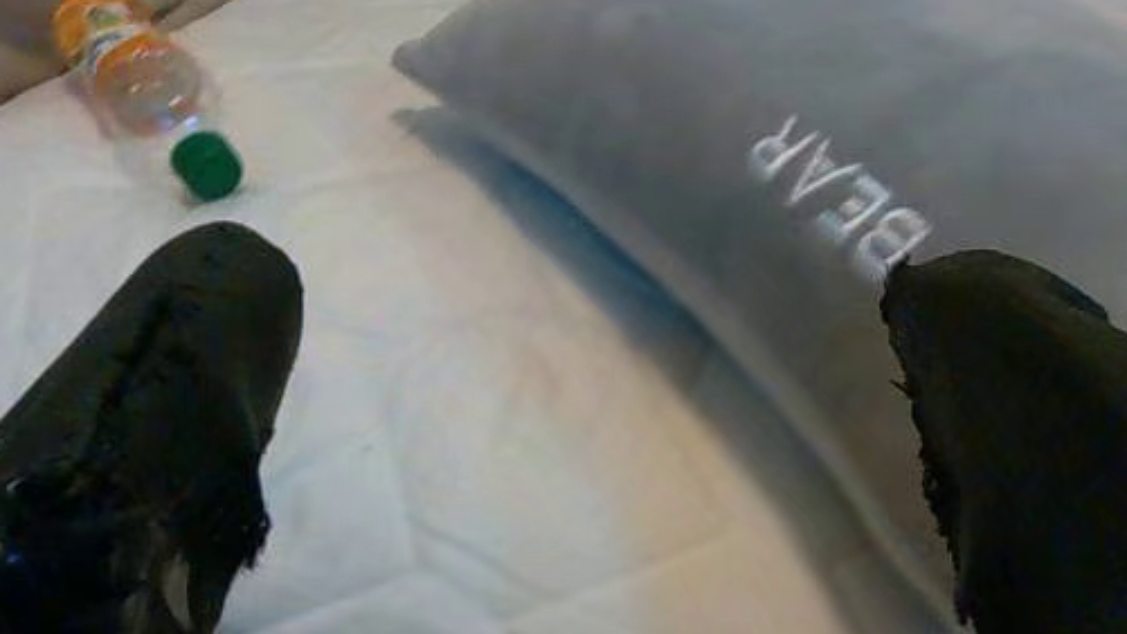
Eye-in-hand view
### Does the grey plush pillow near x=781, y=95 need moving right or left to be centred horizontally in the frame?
left

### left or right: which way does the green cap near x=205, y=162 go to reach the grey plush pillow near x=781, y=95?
right

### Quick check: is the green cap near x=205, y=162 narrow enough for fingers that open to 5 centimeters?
yes

